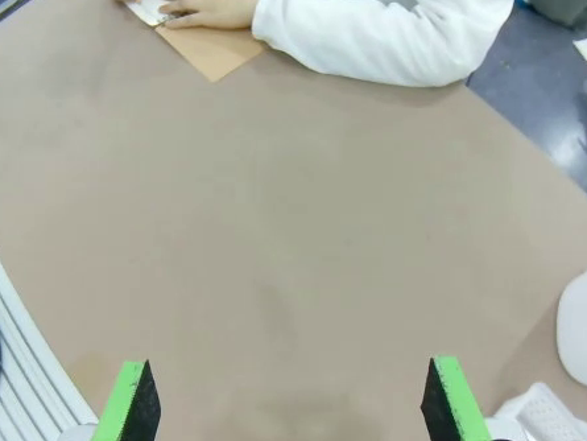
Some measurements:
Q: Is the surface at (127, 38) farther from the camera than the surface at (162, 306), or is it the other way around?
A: surface at (127, 38)
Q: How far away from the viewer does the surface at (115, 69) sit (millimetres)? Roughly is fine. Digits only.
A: 608
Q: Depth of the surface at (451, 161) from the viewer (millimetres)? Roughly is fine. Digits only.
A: 551
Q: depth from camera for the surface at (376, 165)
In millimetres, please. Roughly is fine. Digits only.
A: 547
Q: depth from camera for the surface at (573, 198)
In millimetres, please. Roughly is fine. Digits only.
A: 536
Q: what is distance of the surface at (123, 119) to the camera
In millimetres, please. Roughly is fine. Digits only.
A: 573
